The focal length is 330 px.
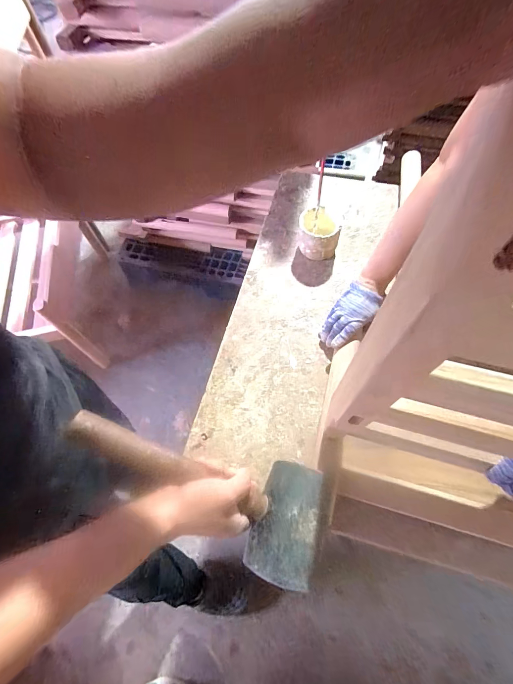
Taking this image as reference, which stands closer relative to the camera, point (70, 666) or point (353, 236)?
point (353, 236)

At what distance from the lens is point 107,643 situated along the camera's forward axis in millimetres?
994

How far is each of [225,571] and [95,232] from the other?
1.579 metres

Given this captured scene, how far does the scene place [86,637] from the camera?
100.1cm

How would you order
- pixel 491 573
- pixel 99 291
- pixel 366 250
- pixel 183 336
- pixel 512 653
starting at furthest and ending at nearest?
pixel 99 291 > pixel 183 336 > pixel 512 653 > pixel 366 250 > pixel 491 573

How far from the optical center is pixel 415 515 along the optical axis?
0.482 meters

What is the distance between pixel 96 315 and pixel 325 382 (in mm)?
1292

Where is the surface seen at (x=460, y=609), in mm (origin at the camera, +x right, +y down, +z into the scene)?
(625, 819, 999)

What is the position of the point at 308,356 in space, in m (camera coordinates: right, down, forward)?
(0.100, 0.027, 0.630)

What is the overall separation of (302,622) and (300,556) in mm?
867

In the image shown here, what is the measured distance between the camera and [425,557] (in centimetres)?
47.8

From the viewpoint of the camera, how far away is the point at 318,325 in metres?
0.658

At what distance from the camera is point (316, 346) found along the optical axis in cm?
63.7

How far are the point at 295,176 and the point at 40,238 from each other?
123.9cm

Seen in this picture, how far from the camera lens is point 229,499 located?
37.6 centimetres

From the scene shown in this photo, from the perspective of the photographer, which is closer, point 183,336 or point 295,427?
point 295,427

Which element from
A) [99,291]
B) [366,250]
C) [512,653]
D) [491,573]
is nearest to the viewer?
[491,573]

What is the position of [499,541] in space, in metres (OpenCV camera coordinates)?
(0.345, 0.283, 0.462)

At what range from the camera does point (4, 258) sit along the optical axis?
1480 millimetres

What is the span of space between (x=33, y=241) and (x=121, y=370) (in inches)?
29.21

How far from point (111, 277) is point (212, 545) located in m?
1.245

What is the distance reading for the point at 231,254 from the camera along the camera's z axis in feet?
4.687

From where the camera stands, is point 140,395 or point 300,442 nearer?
point 300,442
